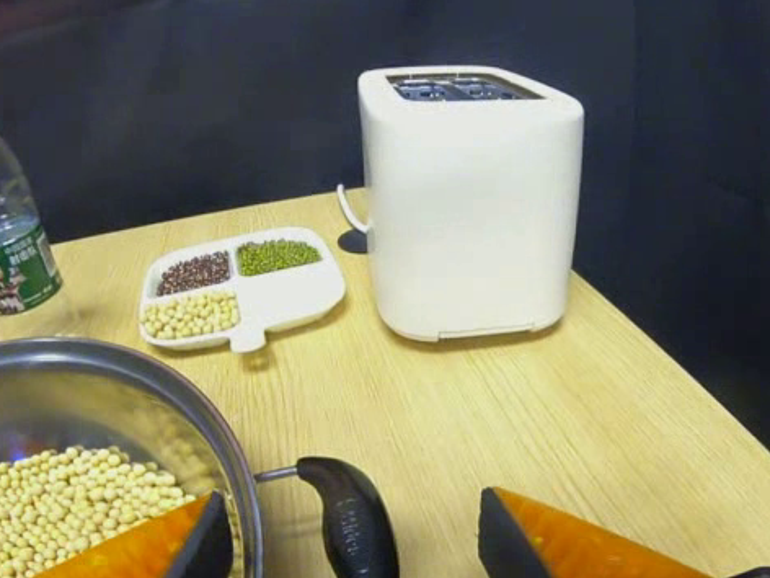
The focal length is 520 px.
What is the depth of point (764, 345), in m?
0.538
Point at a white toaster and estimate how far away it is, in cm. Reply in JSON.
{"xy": [469, 128], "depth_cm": 24.8}
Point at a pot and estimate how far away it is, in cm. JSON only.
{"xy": [5, 400], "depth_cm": 23.0}
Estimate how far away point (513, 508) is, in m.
0.125
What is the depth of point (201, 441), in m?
0.185
